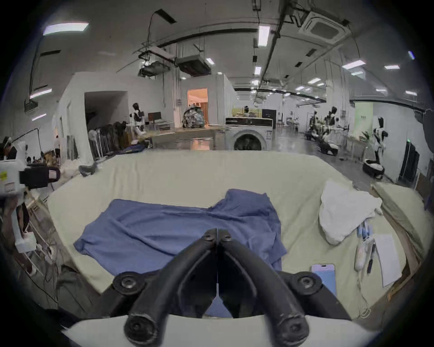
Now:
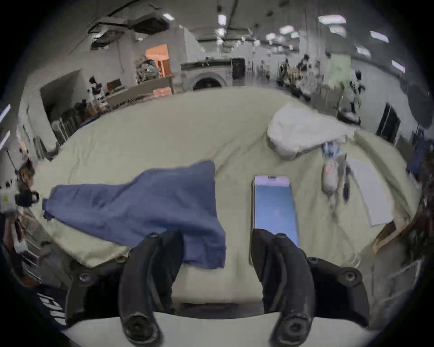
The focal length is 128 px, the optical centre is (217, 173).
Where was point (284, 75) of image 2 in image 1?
[312, 128]
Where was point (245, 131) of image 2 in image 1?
[302, 218]
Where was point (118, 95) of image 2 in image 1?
[164, 135]
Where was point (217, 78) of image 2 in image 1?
[257, 136]
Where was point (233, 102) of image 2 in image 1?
[284, 177]
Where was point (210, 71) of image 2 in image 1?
[252, 130]
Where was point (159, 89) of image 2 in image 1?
[202, 138]
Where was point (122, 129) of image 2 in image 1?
[177, 185]
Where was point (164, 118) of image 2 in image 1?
[224, 187]
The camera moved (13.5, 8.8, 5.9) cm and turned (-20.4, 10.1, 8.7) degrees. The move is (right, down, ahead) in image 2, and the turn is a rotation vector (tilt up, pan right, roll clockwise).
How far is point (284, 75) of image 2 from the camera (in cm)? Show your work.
Same point in image 1: (312, 128)
Lens distortion: too large to triangulate
Estimated depth ~ 437.4 cm
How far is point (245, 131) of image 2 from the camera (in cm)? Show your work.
Same point in image 1: (302, 218)
Lens distortion: too large to triangulate
Estimated depth ~ 33.2 cm
